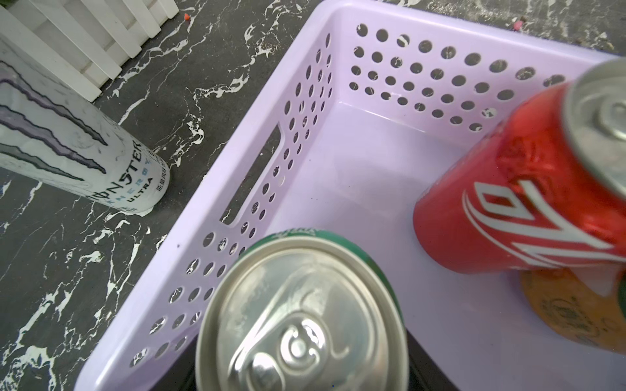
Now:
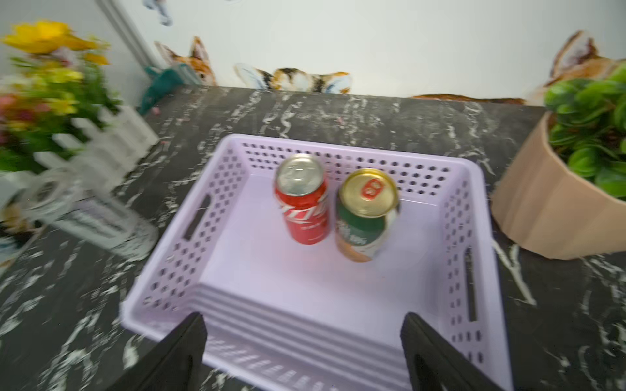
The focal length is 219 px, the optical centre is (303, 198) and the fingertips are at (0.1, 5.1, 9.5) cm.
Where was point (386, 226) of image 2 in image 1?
out of view
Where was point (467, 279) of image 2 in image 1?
out of view
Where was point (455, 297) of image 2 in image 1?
out of view
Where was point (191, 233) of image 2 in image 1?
[236, 207]
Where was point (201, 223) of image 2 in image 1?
[255, 187]
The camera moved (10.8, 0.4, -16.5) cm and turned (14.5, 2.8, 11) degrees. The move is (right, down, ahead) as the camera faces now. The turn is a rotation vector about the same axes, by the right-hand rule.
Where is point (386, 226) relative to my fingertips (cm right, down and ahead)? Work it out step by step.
Match in image 1: out of view, so can't triangulate
Depth ≈ 21.3 cm
Right of the camera = (x - centre x) * depth / focal length = (386 - 303) * 21.3 / 219 = 8.1 cm
Down from the camera = (y - centre y) * depth / focal length = (226 - 198) * 21.3 / 219 = 2.7 cm
Offset = (right, down, depth) - fingertips = (8.1, 2.7, 21.3) - (0.1, 5.1, 9.5) = (8.0, -2.4, 11.8) cm
Between the fingers? no
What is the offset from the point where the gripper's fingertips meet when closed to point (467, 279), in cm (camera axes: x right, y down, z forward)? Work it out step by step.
Match in image 1: out of view, so can't triangulate
Depth ≈ 22.2 cm
Right of the camera ≈ 16.6 cm
Down from the camera ≈ 7.6 cm
Offset = (right, down, depth) - fingertips = (16.6, 7.6, 22.2) - (0.1, 5.1, 9.5) = (16.5, 2.5, 12.7) cm
Between the fingers? no
